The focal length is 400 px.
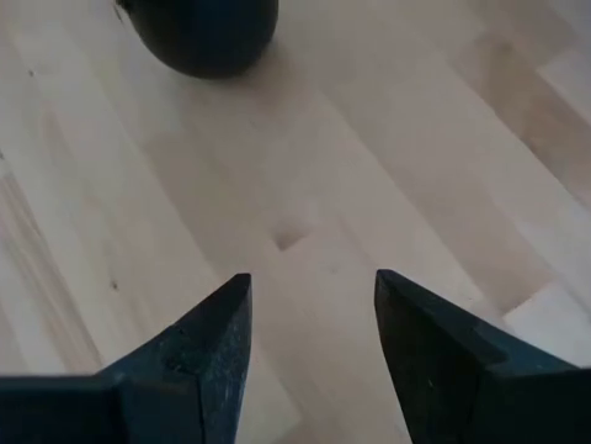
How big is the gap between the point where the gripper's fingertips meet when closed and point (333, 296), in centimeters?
16.3

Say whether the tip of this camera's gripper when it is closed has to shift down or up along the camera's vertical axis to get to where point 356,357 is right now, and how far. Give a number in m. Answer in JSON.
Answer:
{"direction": "down", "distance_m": 0.068}

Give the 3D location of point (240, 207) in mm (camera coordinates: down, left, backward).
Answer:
(-10, 40, -286)

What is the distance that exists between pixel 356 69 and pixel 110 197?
21.2cm

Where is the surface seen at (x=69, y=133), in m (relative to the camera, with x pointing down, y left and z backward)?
(-0.070, 0.179, -0.306)

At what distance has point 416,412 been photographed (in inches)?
3.39

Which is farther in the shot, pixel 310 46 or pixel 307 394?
pixel 310 46

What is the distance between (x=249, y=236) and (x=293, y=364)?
0.09m

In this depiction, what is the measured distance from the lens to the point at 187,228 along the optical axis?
0.930 ft

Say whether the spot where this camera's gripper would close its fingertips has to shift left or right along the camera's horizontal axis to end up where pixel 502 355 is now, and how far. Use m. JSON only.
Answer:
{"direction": "right", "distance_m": 0.027}

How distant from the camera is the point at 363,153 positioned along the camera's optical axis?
0.29m

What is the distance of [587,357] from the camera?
0.834ft

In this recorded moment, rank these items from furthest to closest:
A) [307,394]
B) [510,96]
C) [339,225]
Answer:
[510,96] → [339,225] → [307,394]

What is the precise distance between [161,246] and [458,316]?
23.8 cm

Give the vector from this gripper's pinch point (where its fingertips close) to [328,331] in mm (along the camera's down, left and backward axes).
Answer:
(53, -15, -153)

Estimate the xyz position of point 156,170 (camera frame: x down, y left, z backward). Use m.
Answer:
(-0.038, 0.104, -0.296)

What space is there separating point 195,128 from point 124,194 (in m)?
0.07

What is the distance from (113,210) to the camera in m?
0.29

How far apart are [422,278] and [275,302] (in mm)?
100

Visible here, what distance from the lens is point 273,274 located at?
0.896 ft

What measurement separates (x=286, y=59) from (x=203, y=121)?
8.2 cm

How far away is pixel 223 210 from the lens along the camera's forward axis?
0.29 m

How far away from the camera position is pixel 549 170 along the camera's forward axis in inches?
11.28

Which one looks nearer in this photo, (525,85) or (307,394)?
(307,394)

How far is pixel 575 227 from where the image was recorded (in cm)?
27.6

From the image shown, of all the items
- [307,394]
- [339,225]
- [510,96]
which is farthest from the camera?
[510,96]

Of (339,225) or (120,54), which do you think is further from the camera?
(120,54)
